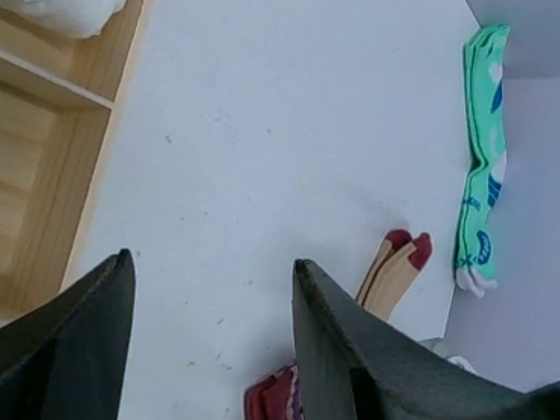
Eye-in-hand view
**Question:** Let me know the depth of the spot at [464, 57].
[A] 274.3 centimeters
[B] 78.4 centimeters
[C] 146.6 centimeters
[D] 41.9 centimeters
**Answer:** B

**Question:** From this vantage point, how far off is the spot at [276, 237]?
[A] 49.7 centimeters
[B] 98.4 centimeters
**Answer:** A

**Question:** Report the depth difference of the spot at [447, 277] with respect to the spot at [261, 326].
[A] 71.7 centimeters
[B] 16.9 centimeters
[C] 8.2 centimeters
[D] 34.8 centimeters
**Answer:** D

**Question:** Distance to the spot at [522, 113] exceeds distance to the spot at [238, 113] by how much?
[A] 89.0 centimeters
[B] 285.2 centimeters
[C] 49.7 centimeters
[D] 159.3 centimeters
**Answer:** C

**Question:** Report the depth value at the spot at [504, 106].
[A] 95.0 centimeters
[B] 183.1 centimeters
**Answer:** A

